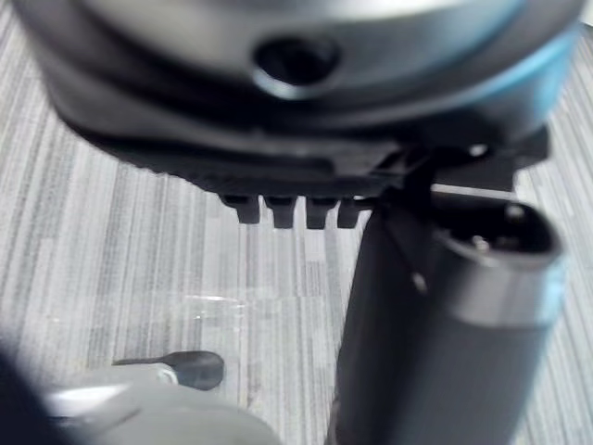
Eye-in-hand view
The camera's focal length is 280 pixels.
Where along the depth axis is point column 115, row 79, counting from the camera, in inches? 1.9 inches.
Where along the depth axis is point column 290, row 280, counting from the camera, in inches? 24.3 inches.
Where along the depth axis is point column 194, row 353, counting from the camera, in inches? 21.2 inches.
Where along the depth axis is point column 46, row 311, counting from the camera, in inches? 20.0 inches.
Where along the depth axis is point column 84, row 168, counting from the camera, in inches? 22.8 inches.
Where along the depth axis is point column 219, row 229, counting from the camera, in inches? 23.9 inches.
